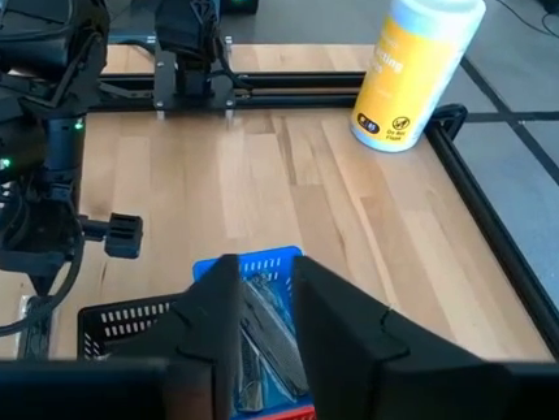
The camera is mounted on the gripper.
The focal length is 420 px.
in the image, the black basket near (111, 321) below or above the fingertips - below
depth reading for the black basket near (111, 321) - 41.1 centimeters
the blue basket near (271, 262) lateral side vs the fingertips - right
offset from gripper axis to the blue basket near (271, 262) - 3.3 centimeters right, then 15.9 centimeters down
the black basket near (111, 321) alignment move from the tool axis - 12.7 centimeters left, then 19.7 centimeters down
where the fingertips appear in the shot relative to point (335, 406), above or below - above
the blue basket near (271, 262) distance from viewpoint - 44.7 centimeters
